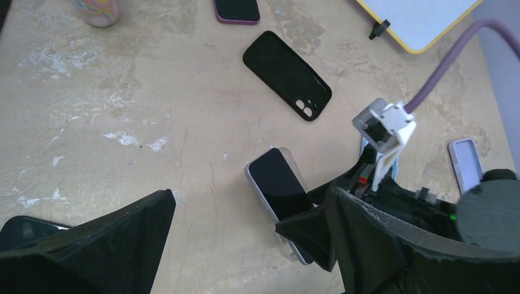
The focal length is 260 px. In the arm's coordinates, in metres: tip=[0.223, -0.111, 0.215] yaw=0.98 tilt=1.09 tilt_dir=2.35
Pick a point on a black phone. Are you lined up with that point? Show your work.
Black phone: at (280, 191)
Going straight down, the gripper lands at: (198, 202)
Gap right in the image: about 0.092 m
Gap up in the image: about 0.014 m
Image right, in the arm's axes = (cos(yaw), sin(yaw)) = (cos(0.98), sin(0.98)) = (0.557, 0.830)
Image up, in the arm's axes = (-sin(yaw), cos(yaw)) = (-0.830, 0.557)
Move = gap right * image right + gap up * image up = 0.092 * (0.557, 0.830) + 0.014 * (-0.830, 0.557) = (0.040, 0.084) m
Target = tip + move = (0.223, -0.111) + (0.040, 0.084) = (0.263, -0.027) m
Distance to move = sqrt(0.040^2 + 0.084^2) = 0.093 m
Lined up (within 0.02 m)? 0.093 >= 0.02, so no
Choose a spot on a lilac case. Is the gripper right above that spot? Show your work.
Lilac case: at (222, 21)
Going straight down, the gripper lands at: (198, 202)
Gap right in the image: about 0.019 m
Gap up in the image: about 0.266 m
Image right, in the arm's axes = (cos(yaw), sin(yaw)) = (cos(0.98), sin(0.98)) = (0.557, 0.830)
Image up, in the arm's axes = (-sin(yaw), cos(yaw)) = (-0.830, 0.557)
Move = gap right * image right + gap up * image up = 0.019 * (0.557, 0.830) + 0.266 * (-0.830, 0.557) = (-0.210, 0.164) m
Target = tip + move = (0.223, -0.111) + (-0.210, 0.164) = (0.013, 0.053) m
Distance to move = sqrt((-0.210)^2 + 0.164^2) = 0.266 m
Lined up (within 0.02 m)? 0.266 >= 0.02, so no
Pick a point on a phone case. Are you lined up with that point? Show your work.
Phone case: at (316, 104)
Going straight down, the gripper lands at: (198, 202)
Gap right in the image: about 0.180 m
Gap up in the image: about 0.158 m
Image right, in the arm's axes = (cos(yaw), sin(yaw)) = (cos(0.98), sin(0.98)) = (0.557, 0.830)
Image up, in the arm's axes = (-sin(yaw), cos(yaw)) = (-0.830, 0.557)
Move = gap right * image right + gap up * image up = 0.180 * (0.557, 0.830) + 0.158 * (-0.830, 0.557) = (-0.031, 0.237) m
Target = tip + move = (0.223, -0.111) + (-0.031, 0.237) = (0.192, 0.126) m
Distance to move = sqrt((-0.031)^2 + 0.237^2) = 0.239 m
Lined up (within 0.02 m)? 0.239 >= 0.02, so no
